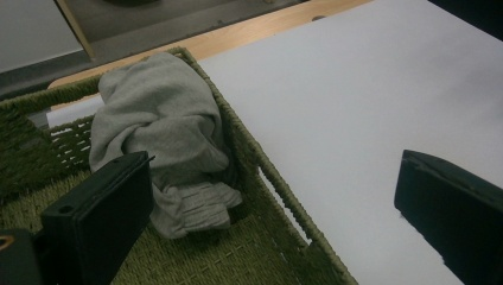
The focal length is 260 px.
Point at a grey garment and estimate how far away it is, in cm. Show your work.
Pixel: (158, 116)
Edges: (135, 64), (180, 237)
Size in the image = sqrt((180 - 135)^2 + (237 - 64)^2) = 179 px
True size ≈ 15.4 cm
Depth = focal length * true size / size in the image = 260 * 15.4 / 179 = 22.4 cm
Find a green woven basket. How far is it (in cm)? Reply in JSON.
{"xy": [258, 252], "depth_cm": 27.3}
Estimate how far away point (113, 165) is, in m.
0.076
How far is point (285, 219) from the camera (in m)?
0.225
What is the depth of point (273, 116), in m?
0.384
